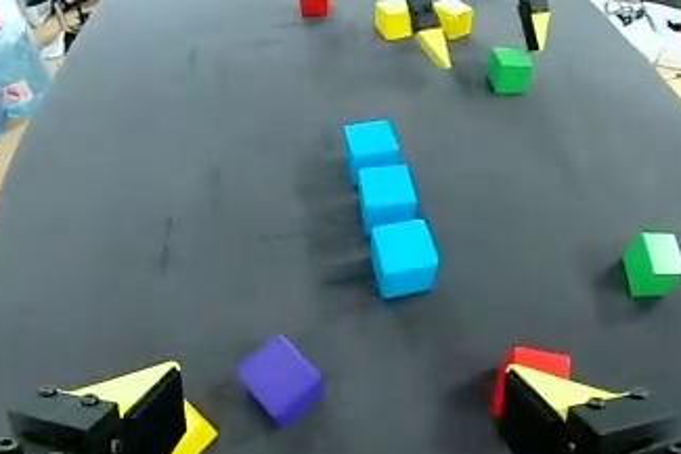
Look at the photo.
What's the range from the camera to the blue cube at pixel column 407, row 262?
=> 8.9 inches
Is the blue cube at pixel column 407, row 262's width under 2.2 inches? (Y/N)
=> Y
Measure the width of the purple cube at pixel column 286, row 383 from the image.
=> 1.4 inches
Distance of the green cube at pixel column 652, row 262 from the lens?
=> 8.6 inches
